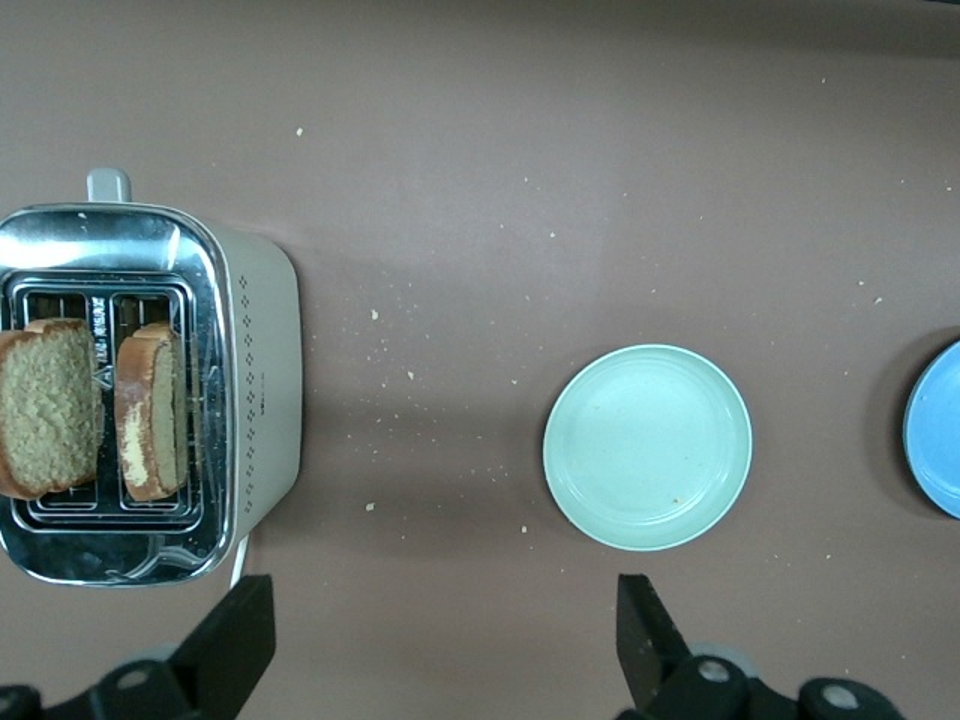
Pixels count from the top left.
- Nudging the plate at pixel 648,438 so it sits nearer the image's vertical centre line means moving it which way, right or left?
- Left
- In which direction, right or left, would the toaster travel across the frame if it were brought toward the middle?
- Right
